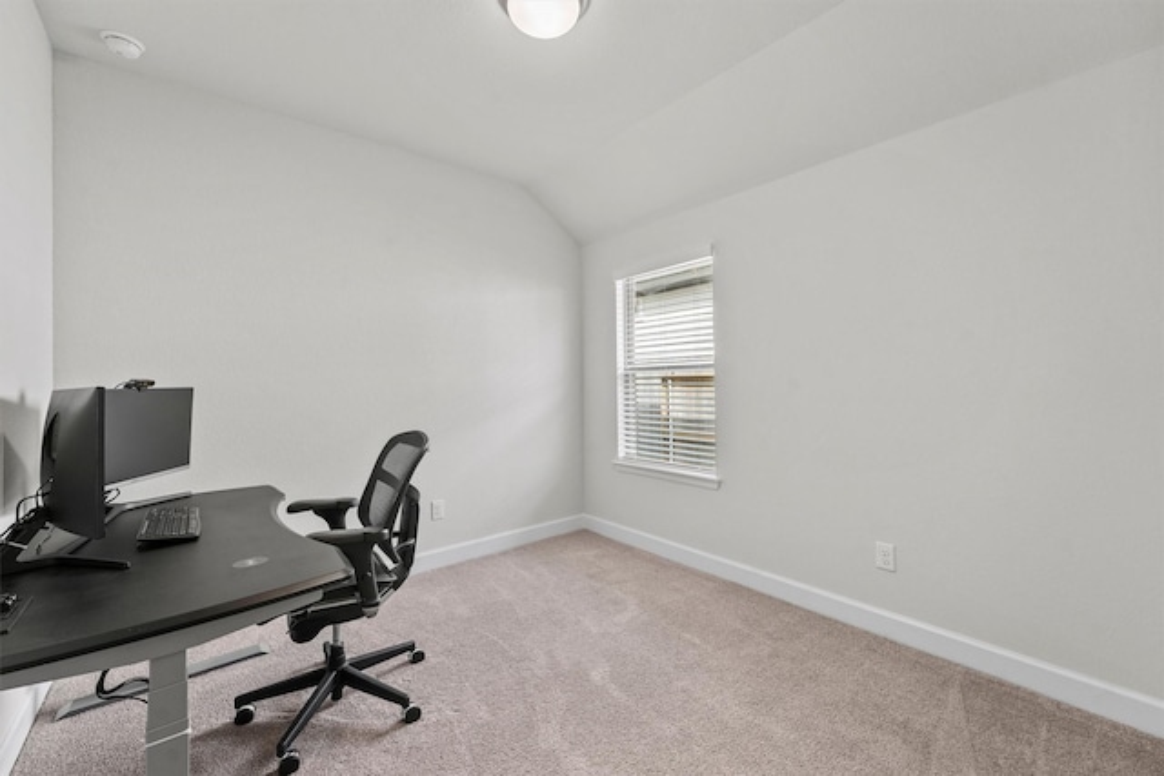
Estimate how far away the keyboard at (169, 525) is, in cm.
172.2
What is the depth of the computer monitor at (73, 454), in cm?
133.6
